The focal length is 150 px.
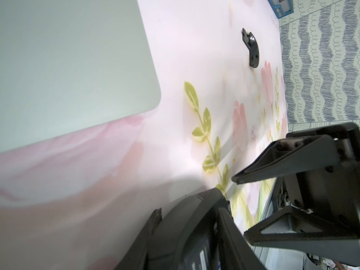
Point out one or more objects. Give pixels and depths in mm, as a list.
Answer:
- loose black battery cover (251, 50): 247 mm

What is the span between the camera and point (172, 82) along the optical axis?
4.52 inches

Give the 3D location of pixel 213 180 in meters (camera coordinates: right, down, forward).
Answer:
(0.034, 0.043, 0.153)

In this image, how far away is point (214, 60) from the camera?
0.531 ft

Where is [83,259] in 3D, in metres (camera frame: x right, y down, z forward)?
(-0.043, 0.053, 0.072)

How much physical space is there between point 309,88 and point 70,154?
2.419 ft

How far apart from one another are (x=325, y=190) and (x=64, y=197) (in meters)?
0.19

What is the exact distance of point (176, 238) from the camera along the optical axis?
7.0 centimetres

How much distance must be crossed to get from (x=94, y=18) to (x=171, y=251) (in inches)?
4.01

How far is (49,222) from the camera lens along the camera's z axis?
64 millimetres

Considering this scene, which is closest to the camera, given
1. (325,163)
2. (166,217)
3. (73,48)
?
(73,48)

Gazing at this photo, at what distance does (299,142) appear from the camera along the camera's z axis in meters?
0.13

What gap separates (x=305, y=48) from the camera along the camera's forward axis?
20.35 inches

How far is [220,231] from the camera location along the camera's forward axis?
0.273 ft

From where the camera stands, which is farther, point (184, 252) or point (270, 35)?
point (270, 35)

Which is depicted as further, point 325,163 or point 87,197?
point 325,163

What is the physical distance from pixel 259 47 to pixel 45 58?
0.35 m

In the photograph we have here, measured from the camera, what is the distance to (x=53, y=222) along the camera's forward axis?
0.07 metres
